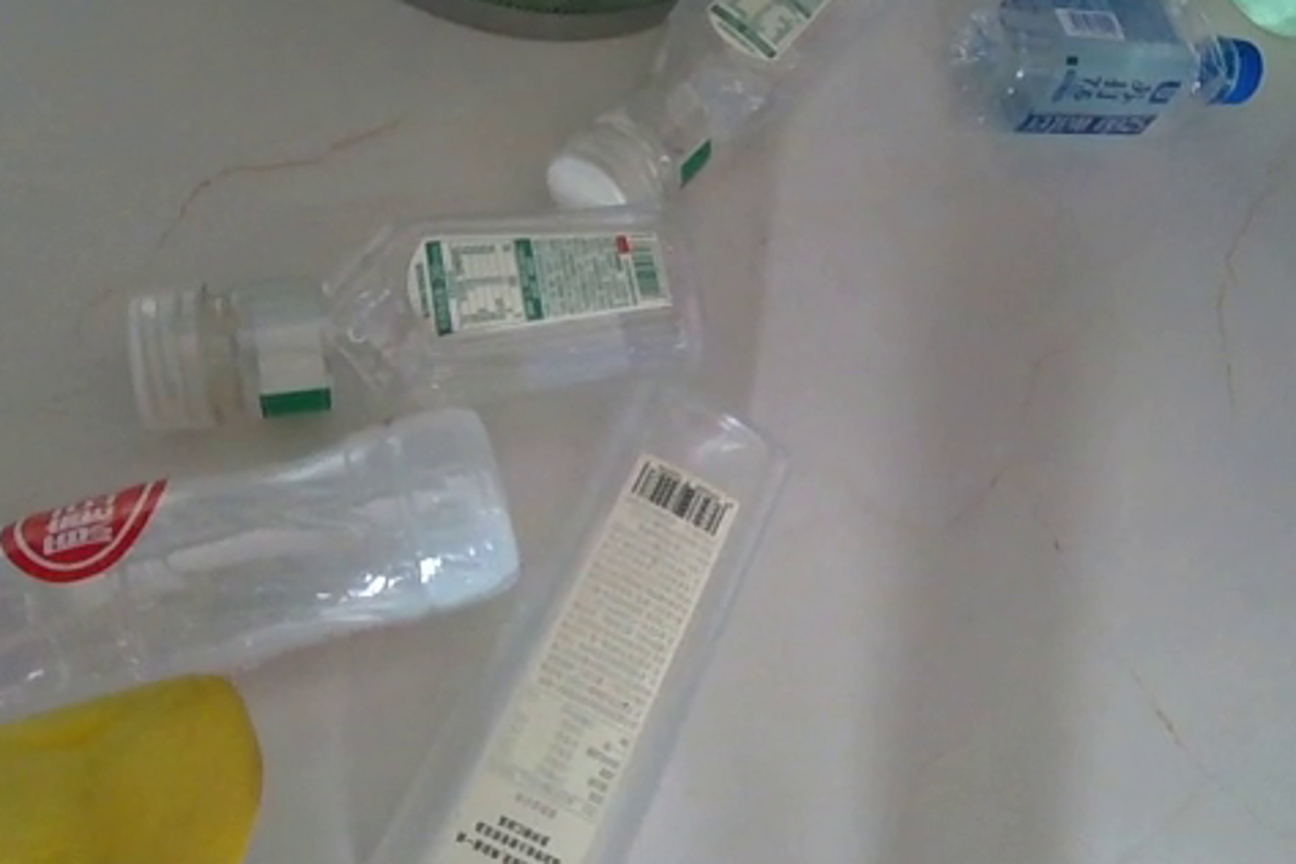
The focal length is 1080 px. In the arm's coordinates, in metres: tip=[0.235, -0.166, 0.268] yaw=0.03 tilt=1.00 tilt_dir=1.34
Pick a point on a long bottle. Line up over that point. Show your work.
Long bottle: at (581, 701)
Spot straight below the gripper: (486, 846)
Offset right in the image: about 0.020 m
Offset up in the image: about 0.034 m
Image right, in the arm's axes = (cos(yaw), sin(yaw)) = (cos(0.03), sin(0.03)) = (1.000, 0.030)
Image up, in the arm's axes = (-sin(yaw), cos(yaw)) = (-0.030, 1.000)
Move = offset right * image right + offset up * image up = 0.020 * (1.000, 0.030) + 0.034 * (-0.030, 1.000) = (0.019, 0.035) m
Goal = tip + move = (0.235, -0.166) + (0.019, 0.035) = (0.254, -0.131) m
Length of the move = sqrt(0.019^2 + 0.035^2) = 0.040 m
Lined up before moving (within 0.02 m)? 0.040 >= 0.02, so no
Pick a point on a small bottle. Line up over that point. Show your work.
Small bottle: at (717, 58)
Spot straight below the gripper: (486, 846)
Offset right in the image: about 0.051 m
Offset up in the image: about 0.258 m
Image right, in the arm's axes = (cos(yaw), sin(yaw)) = (cos(0.03), sin(0.03)) = (1.000, 0.030)
Image up, in the arm's axes = (-sin(yaw), cos(yaw)) = (-0.030, 1.000)
Move = offset right * image right + offset up * image up = 0.051 * (1.000, 0.030) + 0.258 * (-0.030, 1.000) = (0.043, 0.260) m
Goal = tip + move = (0.235, -0.166) + (0.043, 0.260) = (0.278, 0.094) m
Length of the move = sqrt(0.043^2 + 0.260^2) = 0.264 m
Lined up before moving (within 0.02 m)? 0.264 >= 0.02, so no
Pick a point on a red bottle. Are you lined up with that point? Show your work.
Red bottle: at (225, 578)
Spot straight below the gripper: (486, 846)
Offset right in the image: about -0.069 m
Offset up in the image: about 0.058 m
Image right, in the arm's axes = (cos(yaw), sin(yaw)) = (cos(0.03), sin(0.03)) = (1.000, 0.030)
Image up, in the arm's axes = (-sin(yaw), cos(yaw)) = (-0.030, 1.000)
Move = offset right * image right + offset up * image up = -0.069 * (1.000, 0.030) + 0.058 * (-0.030, 1.000) = (-0.071, 0.056) m
Goal = tip + move = (0.235, -0.166) + (-0.071, 0.056) = (0.164, -0.110) m
Length of the move = sqrt((-0.071)^2 + 0.056^2) = 0.090 m
Lined up (within 0.02 m)? 0.090 >= 0.02, so no
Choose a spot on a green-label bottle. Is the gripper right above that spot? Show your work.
Green-label bottle: at (485, 291)
Spot straight below the gripper: (486, 846)
Offset right in the image: about -0.019 m
Offset up in the image: about 0.146 m
Image right, in the arm's axes = (cos(yaw), sin(yaw)) = (cos(0.03), sin(0.03)) = (1.000, 0.030)
Image up, in the arm's axes = (-sin(yaw), cos(yaw)) = (-0.030, 1.000)
Move = offset right * image right + offset up * image up = -0.019 * (1.000, 0.030) + 0.146 * (-0.030, 1.000) = (-0.023, 0.145) m
Goal = tip + move = (0.235, -0.166) + (-0.023, 0.145) = (0.212, -0.021) m
Length of the move = sqrt((-0.023)^2 + 0.145^2) = 0.147 m
Lined up (within 0.02 m)? 0.147 >= 0.02, so no
